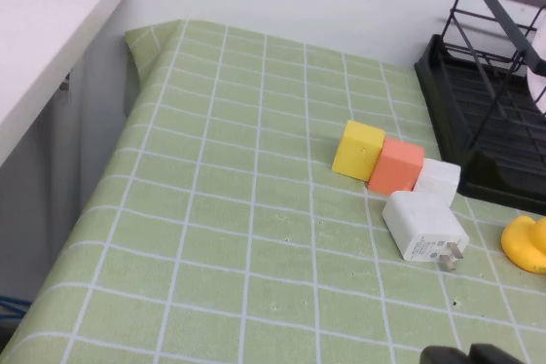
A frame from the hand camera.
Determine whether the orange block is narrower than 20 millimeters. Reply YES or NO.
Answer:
NO
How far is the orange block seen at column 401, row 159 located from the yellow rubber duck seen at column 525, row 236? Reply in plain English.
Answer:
The estimated distance from the yellow rubber duck seen at column 525, row 236 to the orange block seen at column 401, row 159 is 114 millimeters.
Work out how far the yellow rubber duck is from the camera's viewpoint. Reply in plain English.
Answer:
The depth of the yellow rubber duck is 467 millimeters.
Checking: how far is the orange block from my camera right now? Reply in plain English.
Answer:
The distance between the lens and the orange block is 495 millimeters.
